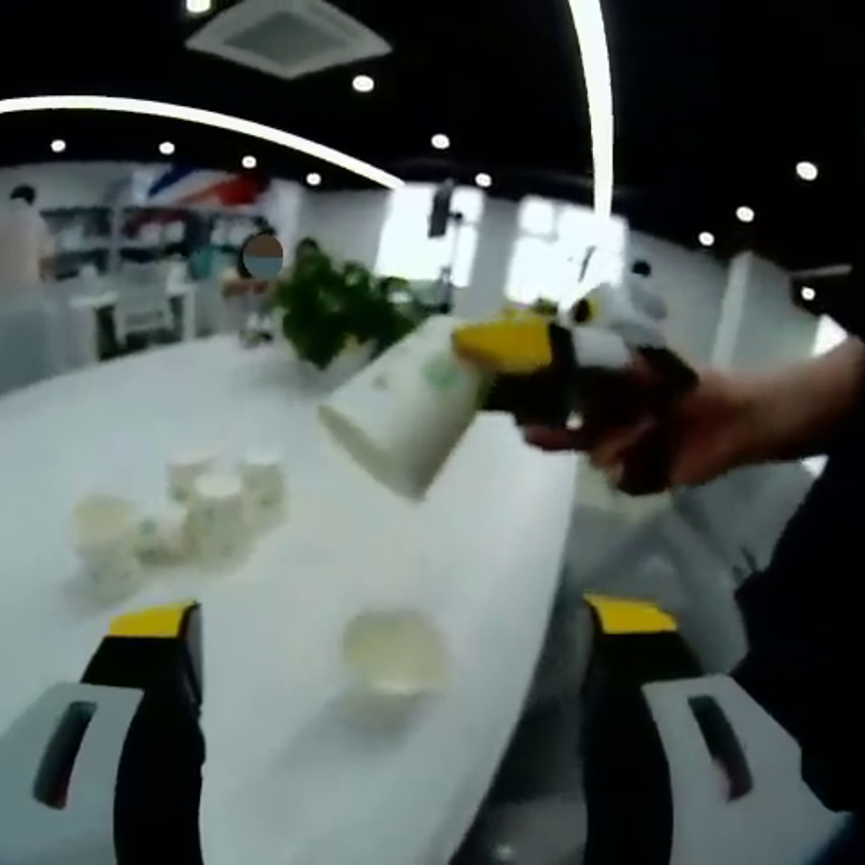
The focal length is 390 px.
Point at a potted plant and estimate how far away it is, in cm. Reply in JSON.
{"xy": [337, 307], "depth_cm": 73.3}
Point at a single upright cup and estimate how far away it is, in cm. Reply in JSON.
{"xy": [393, 655], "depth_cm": 22.0}
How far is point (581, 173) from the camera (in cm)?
340.0
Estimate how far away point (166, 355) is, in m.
1.006
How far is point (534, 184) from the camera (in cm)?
406.4
